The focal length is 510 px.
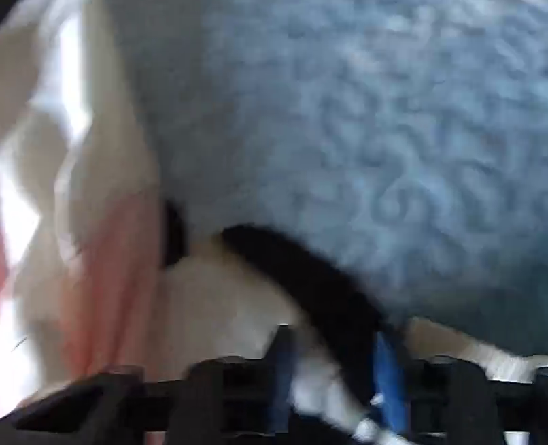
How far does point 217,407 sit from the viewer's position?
83mm

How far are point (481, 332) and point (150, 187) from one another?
13.4cm

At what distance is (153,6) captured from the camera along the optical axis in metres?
0.231

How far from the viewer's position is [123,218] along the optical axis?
0.588ft

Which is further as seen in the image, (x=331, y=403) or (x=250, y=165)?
(x=250, y=165)

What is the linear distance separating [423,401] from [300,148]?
0.399 ft

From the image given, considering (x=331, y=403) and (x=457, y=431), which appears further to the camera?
(x=331, y=403)

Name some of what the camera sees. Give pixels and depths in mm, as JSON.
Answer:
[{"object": "blue textured blanket", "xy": [468, 49], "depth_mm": 186}]

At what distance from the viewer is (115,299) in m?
0.171

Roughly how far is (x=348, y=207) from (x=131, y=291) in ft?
0.278

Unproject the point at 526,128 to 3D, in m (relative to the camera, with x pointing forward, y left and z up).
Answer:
(0.173, -0.095, 0.036)

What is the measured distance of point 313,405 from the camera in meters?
0.162

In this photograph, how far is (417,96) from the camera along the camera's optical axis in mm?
187

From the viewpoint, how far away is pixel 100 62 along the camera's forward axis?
0.193m

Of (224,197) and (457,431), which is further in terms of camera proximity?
(224,197)

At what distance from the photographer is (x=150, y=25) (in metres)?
0.228

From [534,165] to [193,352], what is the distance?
0.469 feet

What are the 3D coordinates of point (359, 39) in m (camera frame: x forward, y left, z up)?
(0.199, -0.034, 0.076)
